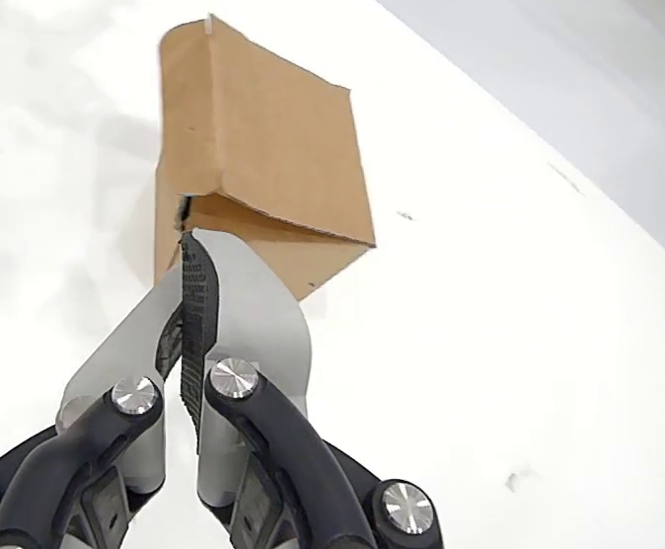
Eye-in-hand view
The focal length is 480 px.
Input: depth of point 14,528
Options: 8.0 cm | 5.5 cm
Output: 5.5 cm
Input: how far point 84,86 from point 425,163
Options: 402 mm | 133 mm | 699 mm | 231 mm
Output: 231 mm
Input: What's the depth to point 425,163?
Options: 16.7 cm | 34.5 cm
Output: 34.5 cm
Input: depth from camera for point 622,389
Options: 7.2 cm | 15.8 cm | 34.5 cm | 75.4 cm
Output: 34.5 cm
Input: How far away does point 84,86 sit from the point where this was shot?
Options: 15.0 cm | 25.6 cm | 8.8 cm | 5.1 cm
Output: 25.6 cm
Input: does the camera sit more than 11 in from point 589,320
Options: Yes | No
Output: Yes
